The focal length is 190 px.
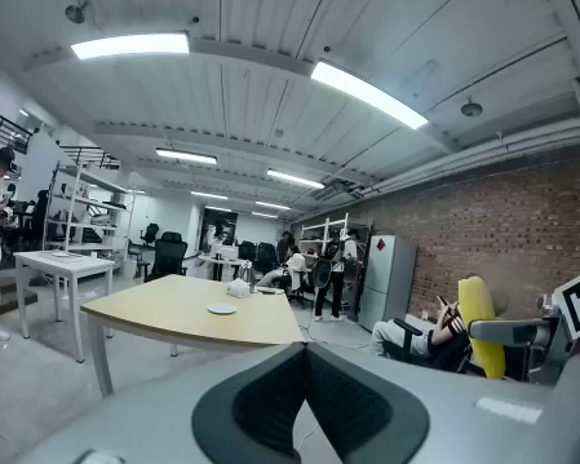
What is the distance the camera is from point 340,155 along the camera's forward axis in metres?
3.365

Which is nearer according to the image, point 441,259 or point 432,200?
point 441,259

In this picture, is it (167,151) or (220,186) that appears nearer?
(167,151)

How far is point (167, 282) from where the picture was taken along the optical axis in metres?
1.257

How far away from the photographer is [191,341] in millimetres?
626

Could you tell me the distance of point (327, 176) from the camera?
4335mm

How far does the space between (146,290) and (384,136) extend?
3.186m

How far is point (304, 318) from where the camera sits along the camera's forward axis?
292.0 cm

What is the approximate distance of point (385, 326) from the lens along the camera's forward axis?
1.392 metres

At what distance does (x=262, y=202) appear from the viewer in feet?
17.822

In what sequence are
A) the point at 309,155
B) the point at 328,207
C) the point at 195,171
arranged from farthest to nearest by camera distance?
the point at 328,207, the point at 195,171, the point at 309,155

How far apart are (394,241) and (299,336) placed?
7.609 feet

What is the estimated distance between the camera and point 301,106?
7.442 ft

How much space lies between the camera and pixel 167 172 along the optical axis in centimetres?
502.7

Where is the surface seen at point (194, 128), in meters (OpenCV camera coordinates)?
(-1.608, -1.762, 2.962)

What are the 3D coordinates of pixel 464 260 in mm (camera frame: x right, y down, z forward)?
(2232, 319, 1950)

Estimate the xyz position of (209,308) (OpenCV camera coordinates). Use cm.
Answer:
(-41.3, 38.3, 91.1)

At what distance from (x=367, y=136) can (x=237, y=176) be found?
3475 millimetres

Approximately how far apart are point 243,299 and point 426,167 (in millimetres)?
2945

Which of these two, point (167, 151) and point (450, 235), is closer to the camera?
point (450, 235)

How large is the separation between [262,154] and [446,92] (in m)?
2.794

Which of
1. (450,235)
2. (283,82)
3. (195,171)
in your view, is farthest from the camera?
(195,171)

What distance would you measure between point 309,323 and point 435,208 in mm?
2612
